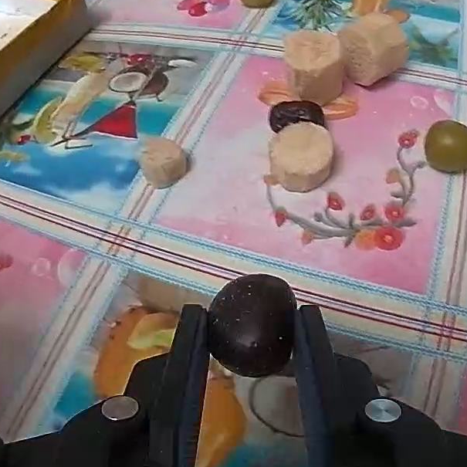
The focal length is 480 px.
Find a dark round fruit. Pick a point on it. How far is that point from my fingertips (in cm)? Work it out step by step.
Where the fingertips would meet: at (248, 326), depth ≈ 12.9 cm
Dark round fruit: at (250, 319), depth ≈ 11.2 cm
Ahead = object depth - fingertip depth = 11.2 - 12.9 = -1.7 cm
Right of the fingertips ≈ 0.0 cm
Down from the fingertips ≈ -0.7 cm
Total distance = √(ahead² + right² + down²) = √((-1.7)² + 0.0² + (-0.7)²) = 1.8 cm
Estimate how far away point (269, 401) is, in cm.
15.9
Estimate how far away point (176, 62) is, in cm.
28.3
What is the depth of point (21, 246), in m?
0.213
